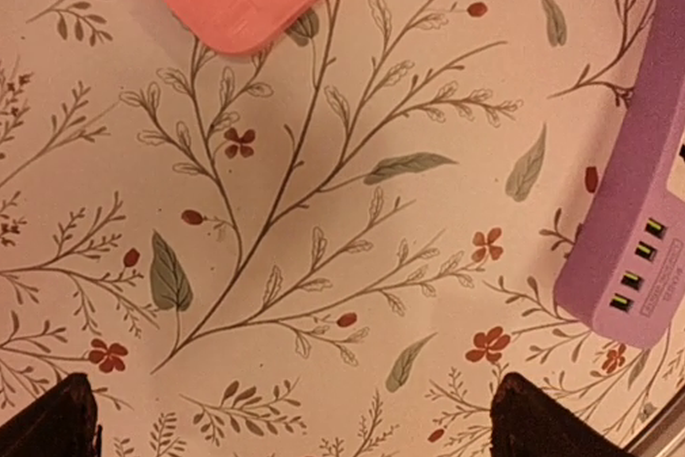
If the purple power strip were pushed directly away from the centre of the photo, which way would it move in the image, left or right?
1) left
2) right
2
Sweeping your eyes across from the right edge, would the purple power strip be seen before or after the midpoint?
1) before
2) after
1
